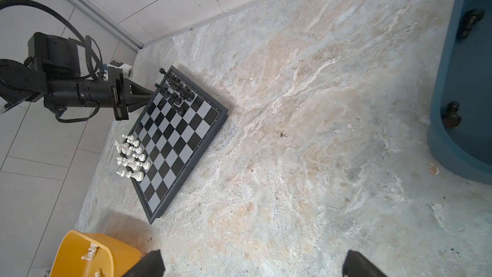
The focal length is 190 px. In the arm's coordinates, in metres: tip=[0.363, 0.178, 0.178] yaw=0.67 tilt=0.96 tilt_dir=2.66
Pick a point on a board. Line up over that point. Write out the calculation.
Board: pixel (176, 137)
Where the gripper would land: (315, 245)
Offset right in the image ≈ -0.257 m
Offset up in the image ≈ 0.189 m
Image right, in the arm's axes = (cos(yaw), sin(yaw)) = (cos(0.67), sin(0.67)) = (0.784, 0.621)
Image up, in the arm's axes = (-sin(yaw), cos(yaw)) = (-0.621, 0.784)
Move = offset right × image right + offset up × image up = -0.257 × (0.784, 0.621) + 0.189 × (-0.621, 0.784) = (-0.319, -0.011) m
New position = tip + move = (0.363, 0.178) + (-0.319, -0.011) = (0.044, 0.167) m
Length of the move = √((-0.319)² + (-0.011)²) = 0.319 m
Lined up already (within 0.02 m)? 0.319 ≥ 0.02, so no
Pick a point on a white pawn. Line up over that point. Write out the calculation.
White pawn: pixel (137, 175)
Where the gripper would land: (315, 245)
Offset right in the image ≈ -0.376 m
Offset up in the image ≈ 0.131 m
Image right, in the arm's axes = (cos(yaw), sin(yaw)) = (cos(0.67), sin(0.67)) = (0.784, 0.621)
Image up, in the arm's axes = (-sin(yaw), cos(yaw)) = (-0.621, 0.784)
Move = offset right × image right + offset up × image up = -0.376 × (0.784, 0.621) + 0.131 × (-0.621, 0.784) = (-0.376, -0.131) m
New position = tip + move = (0.363, 0.178) + (-0.376, -0.131) = (-0.013, 0.047) m
Length of the move = √((-0.376)² + (-0.131)²) = 0.398 m
Lined up already (within 0.02 m)? 0.398 ≥ 0.02, so no
